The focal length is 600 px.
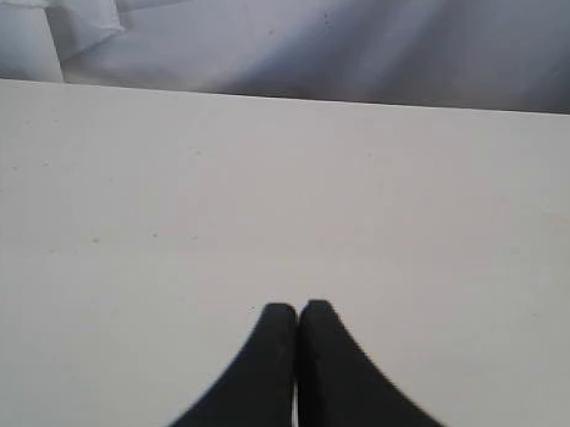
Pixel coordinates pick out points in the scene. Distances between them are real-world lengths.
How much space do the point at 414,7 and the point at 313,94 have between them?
0.19m

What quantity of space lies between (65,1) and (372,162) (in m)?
0.52

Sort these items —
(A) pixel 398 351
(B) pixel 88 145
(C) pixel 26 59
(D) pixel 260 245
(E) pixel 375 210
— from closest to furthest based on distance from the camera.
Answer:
(A) pixel 398 351 → (D) pixel 260 245 → (E) pixel 375 210 → (B) pixel 88 145 → (C) pixel 26 59

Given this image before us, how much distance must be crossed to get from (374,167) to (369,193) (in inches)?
1.89

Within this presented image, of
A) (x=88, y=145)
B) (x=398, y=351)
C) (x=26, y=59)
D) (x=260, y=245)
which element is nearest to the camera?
(x=398, y=351)

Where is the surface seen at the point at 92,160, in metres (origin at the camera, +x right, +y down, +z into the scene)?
(-0.176, -0.049, 0.553)

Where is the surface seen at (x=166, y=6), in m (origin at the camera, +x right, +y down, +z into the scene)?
(-0.163, -0.285, 0.831)

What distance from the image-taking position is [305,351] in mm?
96

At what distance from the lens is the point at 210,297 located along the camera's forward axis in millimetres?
402

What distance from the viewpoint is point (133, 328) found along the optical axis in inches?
14.85

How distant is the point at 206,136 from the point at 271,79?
0.31 meters

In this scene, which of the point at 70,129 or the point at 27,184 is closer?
the point at 27,184

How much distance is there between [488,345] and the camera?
37.5 centimetres

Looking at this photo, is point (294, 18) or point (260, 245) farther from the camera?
point (294, 18)

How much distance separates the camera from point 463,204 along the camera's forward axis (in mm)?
510

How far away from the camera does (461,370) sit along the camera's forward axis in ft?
1.17

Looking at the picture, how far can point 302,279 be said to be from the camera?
0.42 m

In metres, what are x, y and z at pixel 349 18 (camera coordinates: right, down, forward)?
(0.090, -0.272, 0.838)

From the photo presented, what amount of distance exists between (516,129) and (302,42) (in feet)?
1.14

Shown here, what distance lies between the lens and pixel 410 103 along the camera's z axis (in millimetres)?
914

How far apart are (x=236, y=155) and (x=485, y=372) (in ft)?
1.01

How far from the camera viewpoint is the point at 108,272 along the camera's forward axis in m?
0.42

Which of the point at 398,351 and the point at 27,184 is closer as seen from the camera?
the point at 398,351
